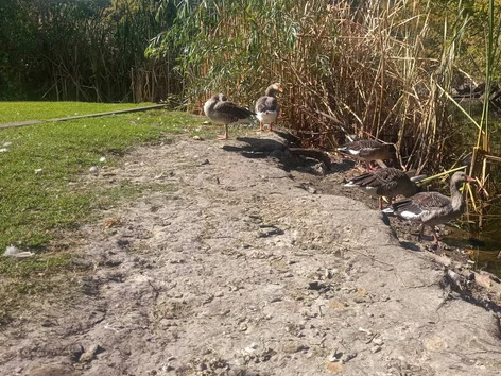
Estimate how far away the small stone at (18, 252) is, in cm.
486.7
